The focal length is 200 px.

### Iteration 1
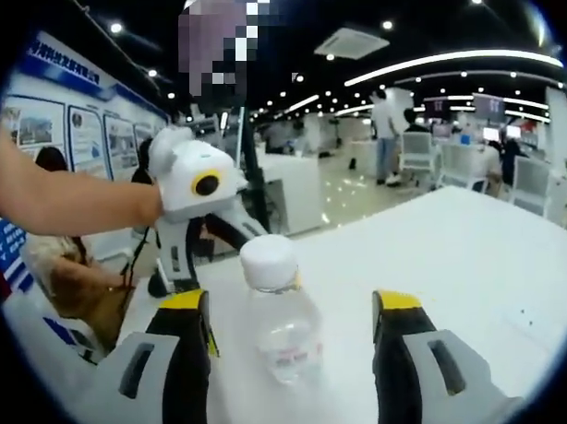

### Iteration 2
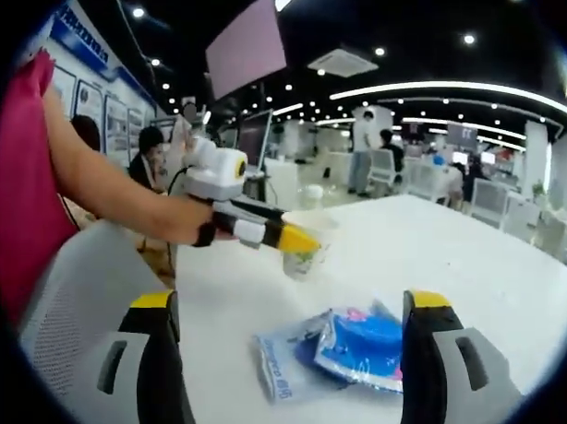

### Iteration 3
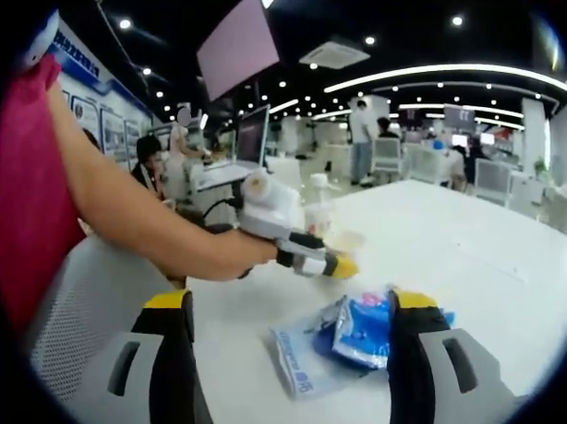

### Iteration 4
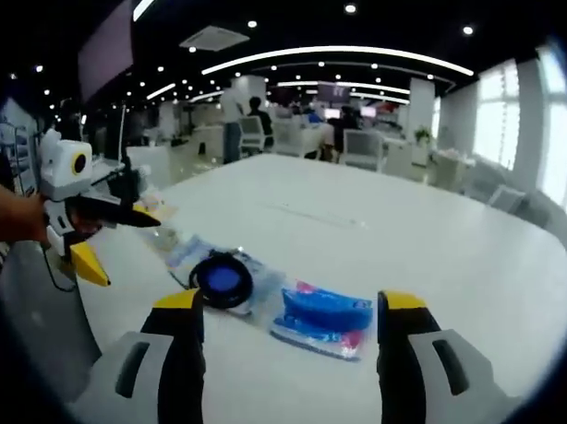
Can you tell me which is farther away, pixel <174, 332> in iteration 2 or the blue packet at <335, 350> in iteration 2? That would be the blue packet at <335, 350> in iteration 2.
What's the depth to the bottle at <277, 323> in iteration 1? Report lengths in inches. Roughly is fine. Looks like 4 inches.
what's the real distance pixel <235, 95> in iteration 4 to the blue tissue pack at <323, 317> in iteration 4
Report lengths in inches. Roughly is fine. My estimate is 152 inches.
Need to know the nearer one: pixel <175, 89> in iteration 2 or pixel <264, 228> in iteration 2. Should be pixel <264, 228> in iteration 2.
